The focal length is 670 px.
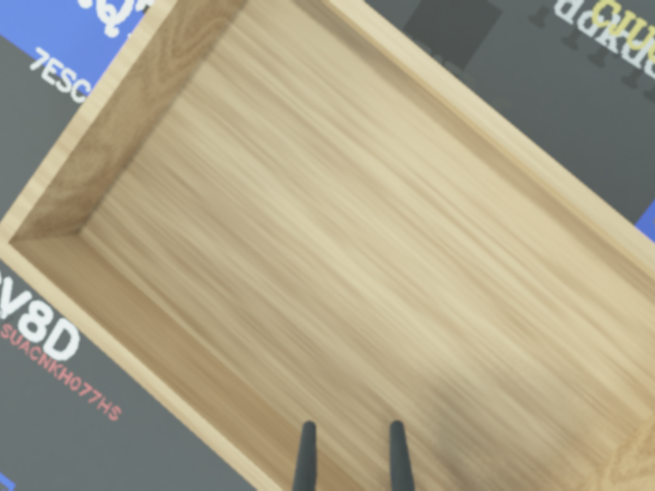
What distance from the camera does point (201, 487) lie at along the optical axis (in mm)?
336

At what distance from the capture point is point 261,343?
31.7 centimetres

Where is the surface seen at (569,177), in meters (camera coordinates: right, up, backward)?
(0.086, 0.024, -0.233)

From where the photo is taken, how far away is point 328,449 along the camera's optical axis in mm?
316

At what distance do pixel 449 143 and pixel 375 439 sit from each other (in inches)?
5.50

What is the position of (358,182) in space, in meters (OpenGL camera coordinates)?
(0.014, 0.028, -0.299)

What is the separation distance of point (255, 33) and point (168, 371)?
153 millimetres

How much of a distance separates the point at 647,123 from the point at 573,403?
12.3 centimetres

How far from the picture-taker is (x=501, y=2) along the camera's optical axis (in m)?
0.280

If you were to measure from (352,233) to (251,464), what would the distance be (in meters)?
0.107

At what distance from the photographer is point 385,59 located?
0.951 feet

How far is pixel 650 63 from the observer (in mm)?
270

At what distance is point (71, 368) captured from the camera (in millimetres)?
344

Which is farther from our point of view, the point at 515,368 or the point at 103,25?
the point at 103,25

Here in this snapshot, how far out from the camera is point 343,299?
30.6cm

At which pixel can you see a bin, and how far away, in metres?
(373, 268), 0.302 metres

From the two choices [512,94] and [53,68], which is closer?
[512,94]

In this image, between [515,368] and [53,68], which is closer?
[515,368]
